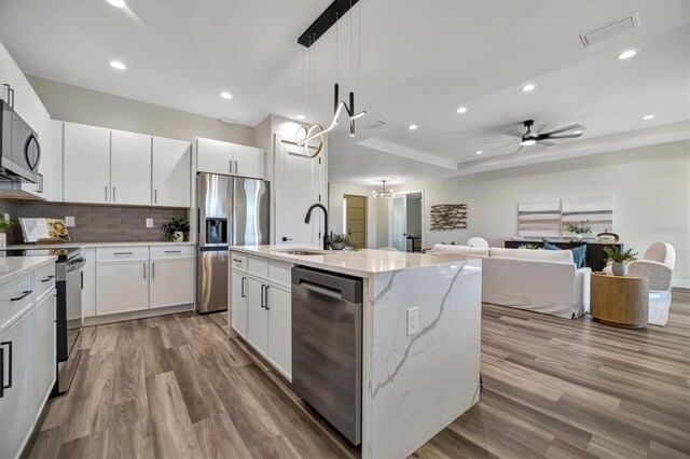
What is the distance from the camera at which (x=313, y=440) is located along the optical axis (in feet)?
4.82

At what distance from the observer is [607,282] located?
3252 mm

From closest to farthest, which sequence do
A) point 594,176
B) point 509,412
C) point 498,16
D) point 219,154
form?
point 509,412, point 498,16, point 219,154, point 594,176

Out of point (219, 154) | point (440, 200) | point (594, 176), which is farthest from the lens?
point (440, 200)

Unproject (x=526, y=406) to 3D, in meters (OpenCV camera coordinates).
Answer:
(1.11, 1.09, 1.76)

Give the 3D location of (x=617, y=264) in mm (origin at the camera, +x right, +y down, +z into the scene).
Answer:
(3079, 396, 3248)

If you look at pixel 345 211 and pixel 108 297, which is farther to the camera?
pixel 345 211

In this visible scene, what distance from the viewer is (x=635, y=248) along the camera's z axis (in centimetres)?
550

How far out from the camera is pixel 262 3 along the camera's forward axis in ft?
6.89

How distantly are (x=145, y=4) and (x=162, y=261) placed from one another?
256cm

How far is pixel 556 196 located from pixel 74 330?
8.20 metres

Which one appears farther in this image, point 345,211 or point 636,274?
point 345,211

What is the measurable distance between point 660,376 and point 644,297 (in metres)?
1.36

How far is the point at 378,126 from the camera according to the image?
4438 mm

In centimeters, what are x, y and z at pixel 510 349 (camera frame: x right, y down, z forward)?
(149, 108, 258)

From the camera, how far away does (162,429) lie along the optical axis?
1549 millimetres

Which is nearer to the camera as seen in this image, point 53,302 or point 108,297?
point 53,302

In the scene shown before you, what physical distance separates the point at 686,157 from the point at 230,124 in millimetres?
7779

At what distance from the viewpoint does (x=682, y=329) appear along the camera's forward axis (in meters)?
3.10

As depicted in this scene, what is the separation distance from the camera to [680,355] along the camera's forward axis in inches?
97.3

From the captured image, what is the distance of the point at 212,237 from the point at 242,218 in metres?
0.44

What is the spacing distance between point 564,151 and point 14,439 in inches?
309

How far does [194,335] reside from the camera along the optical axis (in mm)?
2904
